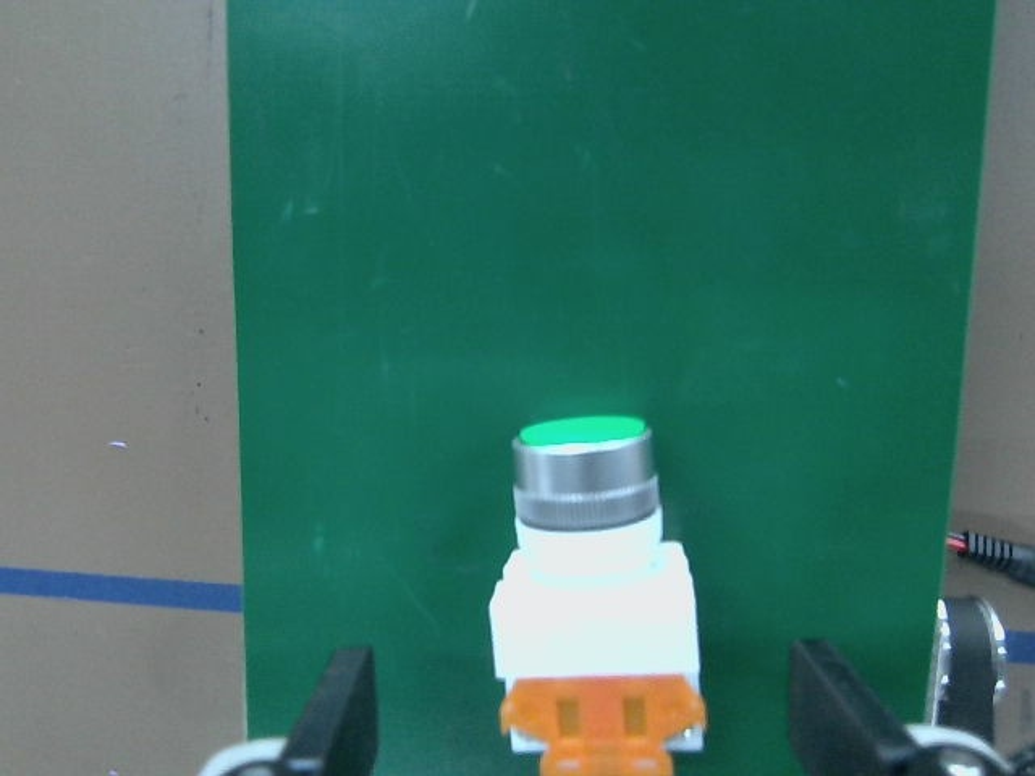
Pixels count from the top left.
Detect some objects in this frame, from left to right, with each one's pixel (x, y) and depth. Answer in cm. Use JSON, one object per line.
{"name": "orange plastic part", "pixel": [587, 726], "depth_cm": 12.9}
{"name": "silver metal cylinder", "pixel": [591, 472], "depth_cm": 13.4}
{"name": "white plastic block", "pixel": [613, 602], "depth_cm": 13.3}

